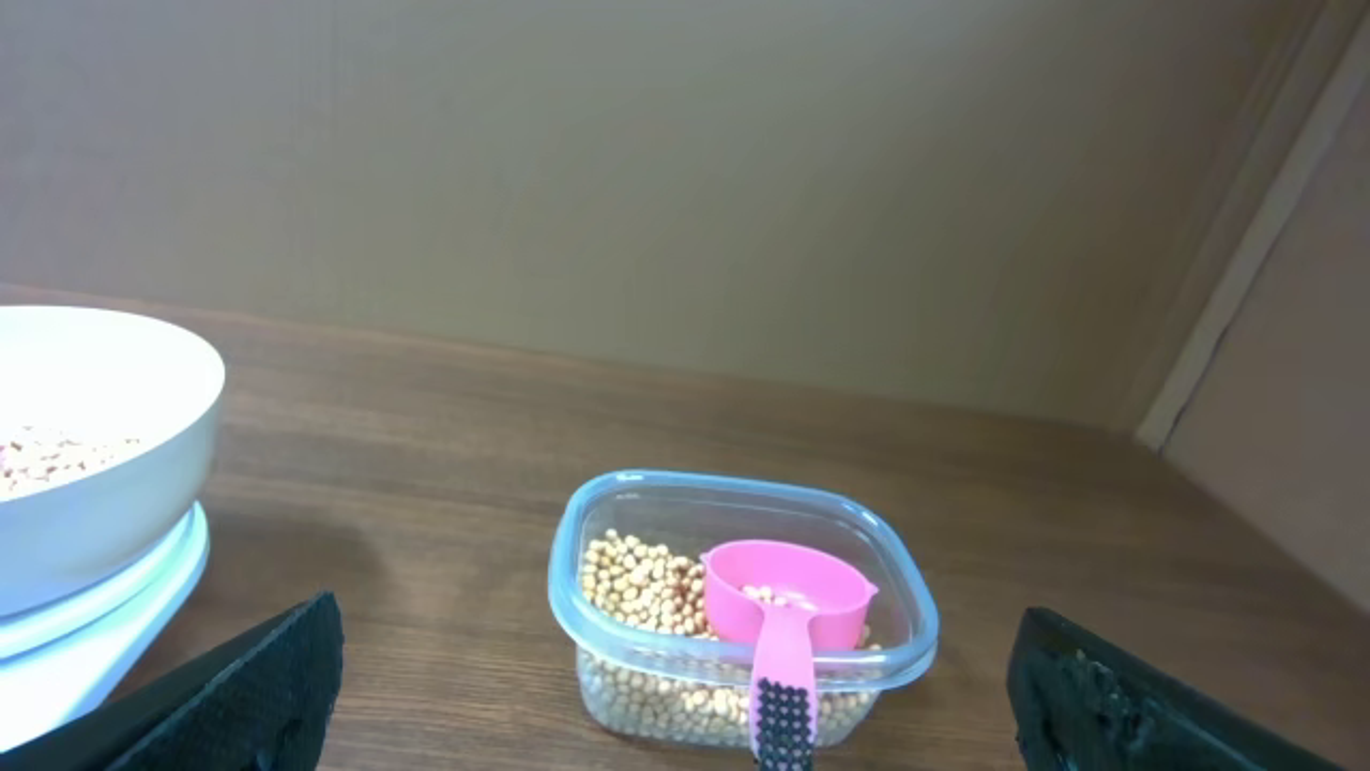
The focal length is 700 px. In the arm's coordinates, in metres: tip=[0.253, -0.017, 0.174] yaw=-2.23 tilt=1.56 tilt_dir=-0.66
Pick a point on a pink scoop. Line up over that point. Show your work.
Pink scoop: at (810, 620)
Going straight down, the gripper lands: below the picture
Offset right in the picture ≈ 0.071 m
Offset up in the picture ≈ 0.136 m
Picture right, in the arm's axes = (cos(yaw), sin(yaw)) = (cos(-2.23), sin(-2.23)) = (-0.612, -0.790)
Picture up, in the arm's axes = (-sin(yaw), cos(yaw)) = (0.790, -0.612)
Move = offset right · picture right + offset up · picture up = 0.071 · (-0.612, -0.790) + 0.136 · (0.790, -0.612) = (0.064, -0.139) m
Target = tip + move = (0.253, -0.017) + (0.064, -0.139) = (0.317, -0.156) m
Distance to move = √(0.064² + (-0.139)²) = 0.153 m
Lined up already (within 0.02 m)? 0.153 ≥ 0.02, so no
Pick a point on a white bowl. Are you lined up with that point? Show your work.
White bowl: at (108, 373)
Going straight down, the gripper lands: below the picture
Offset right in the picture ≈ -0.263 m
Offset up in the picture ≈ 0.232 m
Picture right, in the arm's axes = (cos(yaw), sin(yaw)) = (cos(-2.23), sin(-2.23)) = (-0.612, -0.790)
Picture up, in the arm's axes = (-sin(yaw), cos(yaw)) = (0.790, -0.612)
Move = offset right · picture right + offset up · picture up = -0.263 · (-0.612, -0.790) + 0.232 · (0.790, -0.612) = (0.344, 0.066) m
Target = tip + move = (0.253, -0.017) + (0.344, 0.066) = (0.597, 0.049) m
Distance to move = √(0.344² + 0.066²) = 0.350 m
Lined up (within 0.02 m)? 0.350 ≥ 0.02, so no
